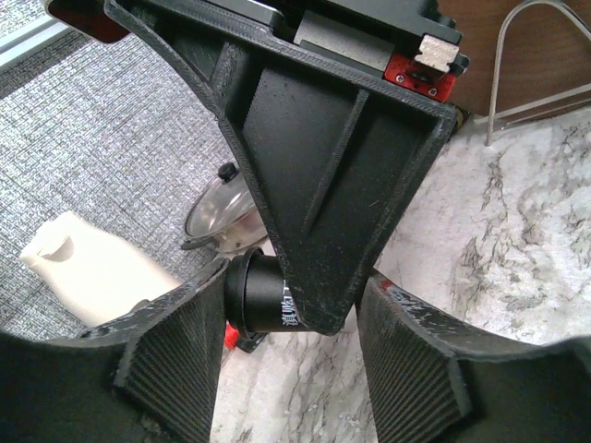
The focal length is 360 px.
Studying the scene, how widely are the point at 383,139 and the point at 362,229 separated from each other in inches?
1.09

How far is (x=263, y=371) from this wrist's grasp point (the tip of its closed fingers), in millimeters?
314

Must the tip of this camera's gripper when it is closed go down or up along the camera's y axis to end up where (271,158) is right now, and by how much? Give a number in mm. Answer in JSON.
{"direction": "up", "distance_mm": 38}

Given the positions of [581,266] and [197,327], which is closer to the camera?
[197,327]

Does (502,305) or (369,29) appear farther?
(502,305)

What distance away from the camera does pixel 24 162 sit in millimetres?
577

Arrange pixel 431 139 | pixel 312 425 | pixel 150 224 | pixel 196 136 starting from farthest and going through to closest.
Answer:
pixel 196 136, pixel 150 224, pixel 312 425, pixel 431 139

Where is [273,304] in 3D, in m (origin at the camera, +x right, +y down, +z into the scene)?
(-0.008, 0.029, 0.131)

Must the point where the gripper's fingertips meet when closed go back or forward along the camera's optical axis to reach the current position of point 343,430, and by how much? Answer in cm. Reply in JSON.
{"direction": "forward", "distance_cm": 16.4}

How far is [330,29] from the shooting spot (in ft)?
0.34

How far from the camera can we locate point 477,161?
462mm

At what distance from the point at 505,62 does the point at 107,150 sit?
64.2cm

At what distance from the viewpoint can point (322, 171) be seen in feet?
0.37

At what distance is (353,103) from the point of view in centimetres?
10.6

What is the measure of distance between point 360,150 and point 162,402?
8.2 centimetres

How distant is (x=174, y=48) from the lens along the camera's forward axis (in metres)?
0.10

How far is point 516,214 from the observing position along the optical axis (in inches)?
14.50

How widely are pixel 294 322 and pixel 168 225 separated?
0.66 metres

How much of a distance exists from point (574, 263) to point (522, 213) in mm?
79

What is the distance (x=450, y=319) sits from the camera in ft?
0.28

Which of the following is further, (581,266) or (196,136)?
(196,136)

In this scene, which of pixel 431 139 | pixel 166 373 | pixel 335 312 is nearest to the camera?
pixel 166 373

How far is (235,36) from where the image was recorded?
0.317ft

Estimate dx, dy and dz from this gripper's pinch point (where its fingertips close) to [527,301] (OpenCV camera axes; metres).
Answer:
(0.201, 0.048, 0.150)

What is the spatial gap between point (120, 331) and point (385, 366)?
6.5 centimetres

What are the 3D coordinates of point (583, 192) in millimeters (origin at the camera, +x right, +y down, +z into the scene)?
(275, -29, 342)

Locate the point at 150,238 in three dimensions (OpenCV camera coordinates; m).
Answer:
(-0.286, 0.031, 0.714)
